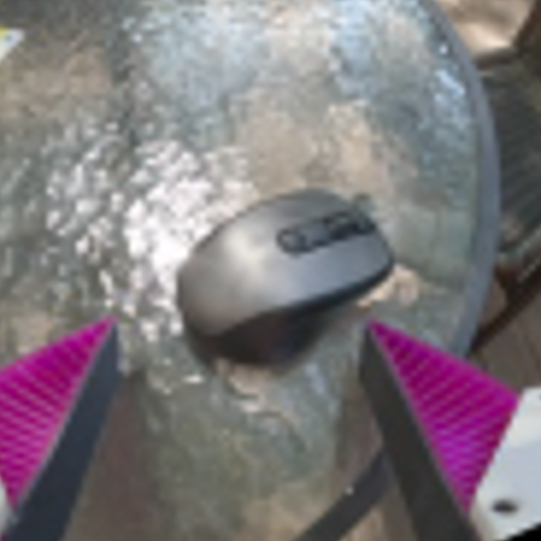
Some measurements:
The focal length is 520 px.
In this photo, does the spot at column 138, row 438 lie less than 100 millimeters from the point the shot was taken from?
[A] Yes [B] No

B

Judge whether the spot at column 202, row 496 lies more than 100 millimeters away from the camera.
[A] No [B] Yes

B

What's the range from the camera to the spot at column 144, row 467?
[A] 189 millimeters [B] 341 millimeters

A

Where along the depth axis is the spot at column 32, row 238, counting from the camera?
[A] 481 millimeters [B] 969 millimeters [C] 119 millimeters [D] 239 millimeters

D

